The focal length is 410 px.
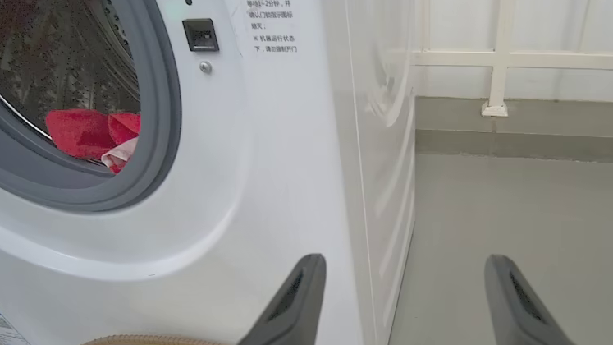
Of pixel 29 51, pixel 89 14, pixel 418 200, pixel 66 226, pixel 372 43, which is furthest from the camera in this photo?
pixel 418 200

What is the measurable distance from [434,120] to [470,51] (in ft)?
0.69

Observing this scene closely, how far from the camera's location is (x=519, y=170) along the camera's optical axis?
3.191 feet

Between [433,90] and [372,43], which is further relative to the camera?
[433,90]

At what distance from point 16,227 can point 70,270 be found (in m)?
0.08

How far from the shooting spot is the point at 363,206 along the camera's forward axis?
1.253ft

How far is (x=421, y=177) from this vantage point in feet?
3.31

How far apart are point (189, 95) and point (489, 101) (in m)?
0.98

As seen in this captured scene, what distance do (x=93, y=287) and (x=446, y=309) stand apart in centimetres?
49.8

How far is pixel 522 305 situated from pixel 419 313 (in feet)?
2.01

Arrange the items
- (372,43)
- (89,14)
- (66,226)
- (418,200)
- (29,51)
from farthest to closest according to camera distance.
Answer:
(418,200), (89,14), (29,51), (66,226), (372,43)

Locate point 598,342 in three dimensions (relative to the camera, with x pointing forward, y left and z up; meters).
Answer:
(0.523, -0.435, -0.257)

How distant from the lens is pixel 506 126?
1072 mm

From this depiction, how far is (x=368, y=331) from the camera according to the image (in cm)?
44.6

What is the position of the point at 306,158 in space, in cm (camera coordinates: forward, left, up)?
(32.2, 0.0, 1.1)

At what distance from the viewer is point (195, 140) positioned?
37.6 cm

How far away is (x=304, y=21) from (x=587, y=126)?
3.500ft

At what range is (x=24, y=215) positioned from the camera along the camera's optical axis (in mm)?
515

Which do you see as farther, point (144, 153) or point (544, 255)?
point (544, 255)

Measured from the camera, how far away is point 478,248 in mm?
745

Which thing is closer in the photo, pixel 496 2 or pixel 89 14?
pixel 89 14

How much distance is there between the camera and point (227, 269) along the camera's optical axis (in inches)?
16.75

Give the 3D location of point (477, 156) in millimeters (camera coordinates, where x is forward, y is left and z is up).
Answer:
(1060, -463, 46)
